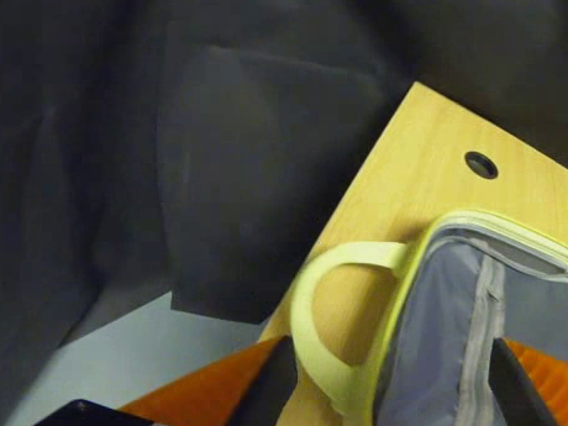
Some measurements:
Work out how far the suitcase at 448,309 is from the camera's viewpoint.
11.2 in

Work out how far pixel 450,261 is from the camera's viewpoint.
12.3 in

Work out how far pixel 243,147 is from the camera's viewpoint.
31.2 in

Work out how far pixel 303,356 is from the camera's viewpoint.
9.7 in

Work out how far pixel 161,154 is from the camera's viewpoint.
32.4 in

Work out how far pixel 380,68 is from the camera's viewpoint.
24.6 in

Is pixel 127,305 at a shallower depth than pixel 373,246?
no

